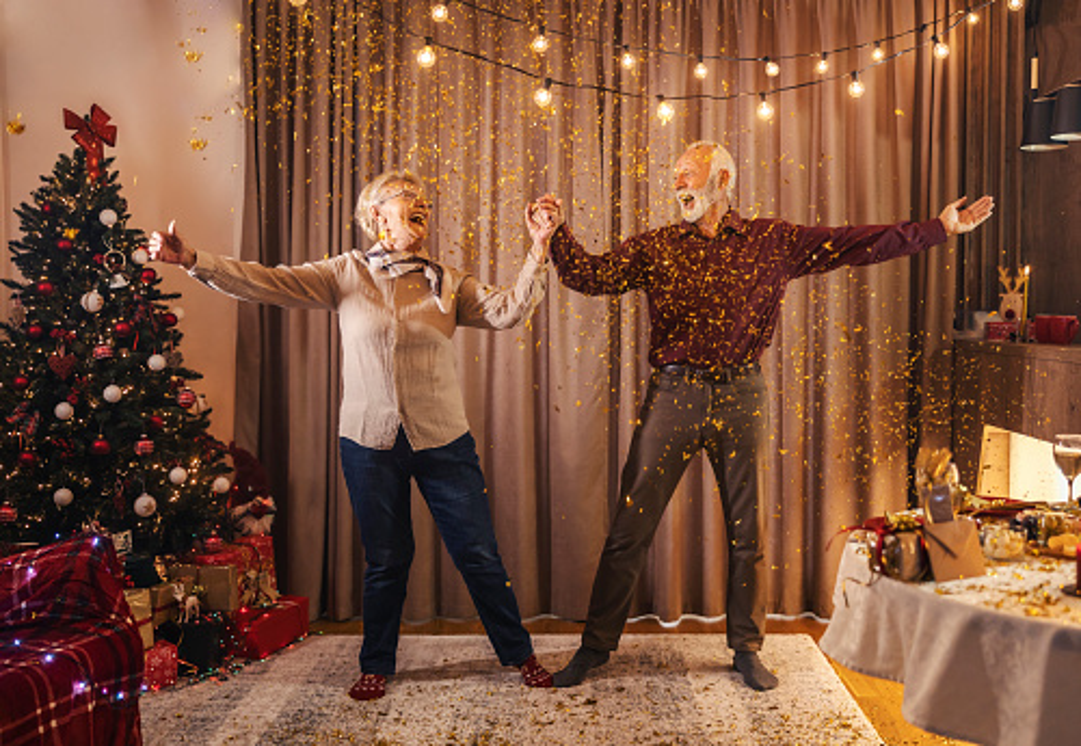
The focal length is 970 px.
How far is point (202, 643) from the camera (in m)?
3.27
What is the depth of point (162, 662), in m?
3.17
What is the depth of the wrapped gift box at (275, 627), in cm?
350.0
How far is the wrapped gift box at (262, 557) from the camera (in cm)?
368.7
